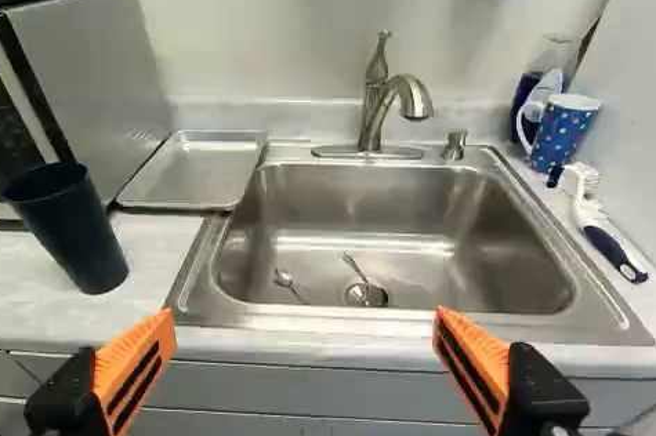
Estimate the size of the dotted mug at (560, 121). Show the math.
Actual span ≈ 12.9 cm
Edges: (553, 96), (571, 157)
Span in the image = √((571 - 553)² + (157 - 96)²) = 64 px
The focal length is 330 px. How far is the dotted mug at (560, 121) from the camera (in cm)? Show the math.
Depth = focal length × actual span / span in the image = 330 × 12.9 / 64 = 66.5 cm
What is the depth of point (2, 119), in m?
0.437
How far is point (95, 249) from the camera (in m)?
0.436
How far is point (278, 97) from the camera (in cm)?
82.3
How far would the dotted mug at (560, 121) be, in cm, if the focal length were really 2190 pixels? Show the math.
Depth = focal length × actual span / span in the image = 2190 × 12.9 / 64 = 441.4 cm
